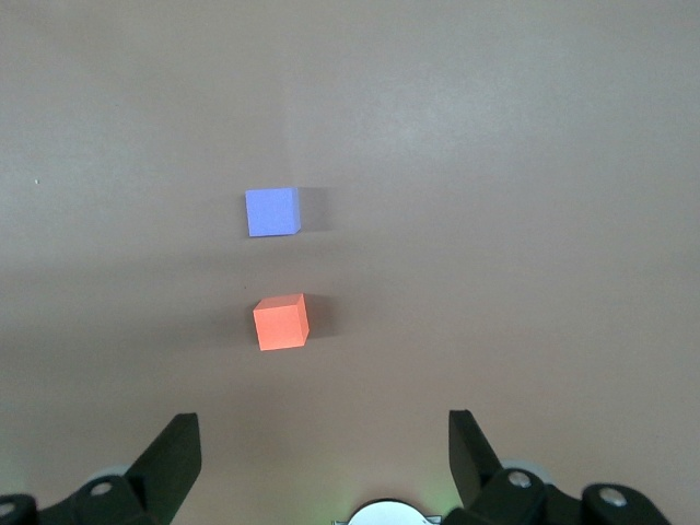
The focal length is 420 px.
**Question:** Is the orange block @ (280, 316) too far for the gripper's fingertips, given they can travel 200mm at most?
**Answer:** yes

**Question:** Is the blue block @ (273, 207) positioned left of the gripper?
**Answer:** yes

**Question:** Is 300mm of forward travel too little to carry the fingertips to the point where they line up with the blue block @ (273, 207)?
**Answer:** yes

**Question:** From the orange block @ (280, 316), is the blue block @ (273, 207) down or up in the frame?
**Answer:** up

